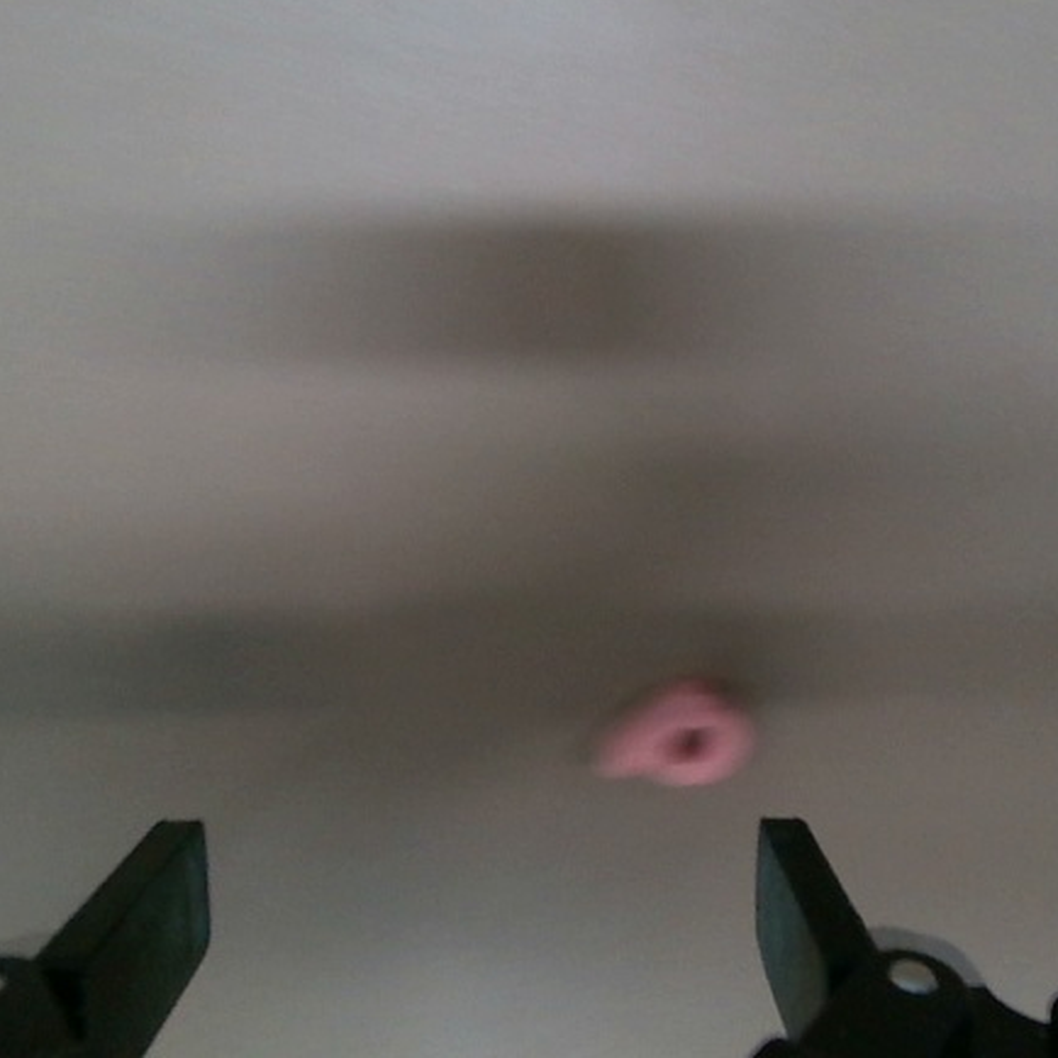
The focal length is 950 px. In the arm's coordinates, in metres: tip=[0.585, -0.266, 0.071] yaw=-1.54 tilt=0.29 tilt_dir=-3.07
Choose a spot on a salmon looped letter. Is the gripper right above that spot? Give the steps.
Salmon looped letter: at (676, 734)
Spot straight below the gripper: (496, 622)
Error right in the picture ≈ 0.045 m
Error up in the picture ≈ -0.031 m
Picture right, in the arm's axes = (cos(yaw), sin(yaw)) = (cos(-1.54), sin(-1.54)) = (0.031, -1.000)
Picture up, in the arm's axes = (-sin(yaw), cos(yaw)) = (1.000, 0.031)
Move = error right × picture right + error up × picture up = 0.045 × (0.031, -1.000) + (-0.031) × (1.000, 0.031) = (-0.030, -0.046) m
Goal = tip + move = (0.585, -0.266) + (-0.030, -0.046) = (0.555, -0.312) m
Length of the move = √((-0.030)² + (-0.046)²) = 0.055 m
Lined up (within 0.02 m)? 0.055 ≥ 0.02, so no
